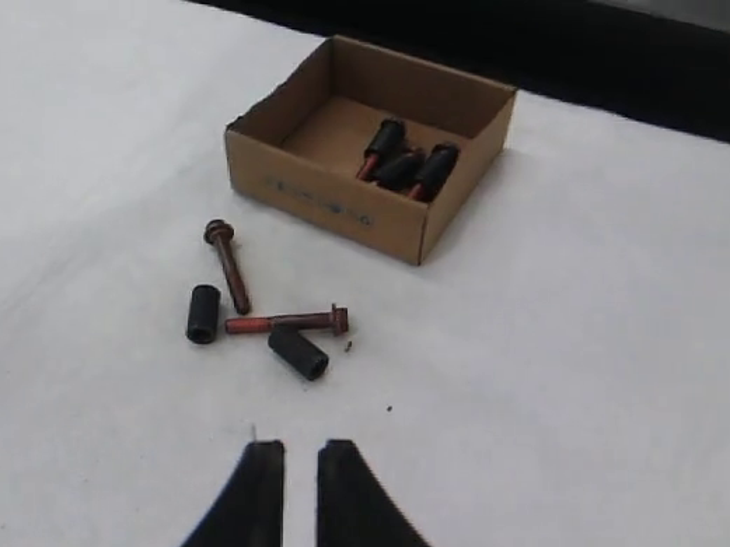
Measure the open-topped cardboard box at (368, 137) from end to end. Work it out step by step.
Real size ≈ 15.8 cm
Endpoints: (268, 97), (477, 182)
Size in the image = √((477 - 268)² + (182 - 97)²) = 226 px
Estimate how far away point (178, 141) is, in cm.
52.4
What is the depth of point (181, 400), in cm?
37.6
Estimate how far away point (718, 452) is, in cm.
35.1
